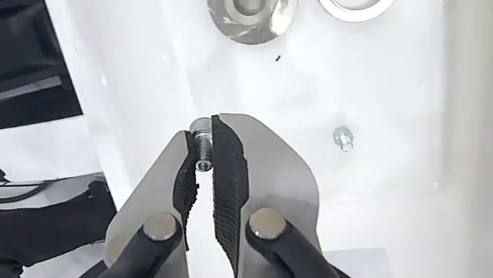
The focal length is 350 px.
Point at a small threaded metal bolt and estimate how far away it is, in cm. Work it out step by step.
Location: (201, 129)
Edge pixels: (200, 118), (203, 172)
Span in pixels = √((203 - 200)² + (172 - 118)²) = 54 px
Physical span ≈ 2.0 cm
Distance from the camera = focal length · physical span / span in pixels = 350 · 2.0 / 54 = 13.0 cm
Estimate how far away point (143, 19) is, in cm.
23.3
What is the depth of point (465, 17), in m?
0.202
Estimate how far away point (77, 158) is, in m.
0.718
